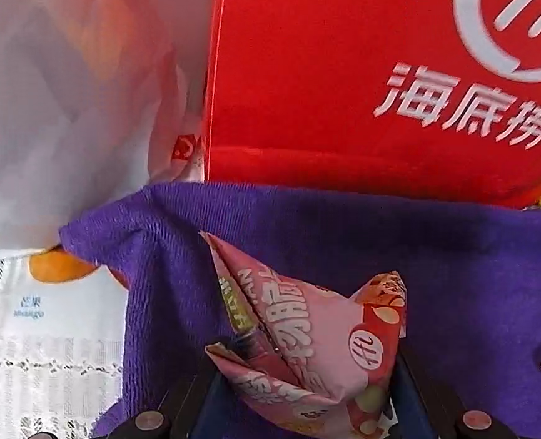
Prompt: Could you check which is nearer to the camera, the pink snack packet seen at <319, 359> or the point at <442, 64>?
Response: The pink snack packet seen at <319, 359> is nearer.

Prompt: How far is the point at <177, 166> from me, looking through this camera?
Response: 19.9 cm.

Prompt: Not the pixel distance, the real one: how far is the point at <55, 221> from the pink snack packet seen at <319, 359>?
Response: Estimated: 12.2 cm.

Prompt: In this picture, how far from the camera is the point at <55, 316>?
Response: 15.2 cm.

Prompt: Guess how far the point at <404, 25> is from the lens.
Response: Roughly 11.1 cm from the viewpoint.

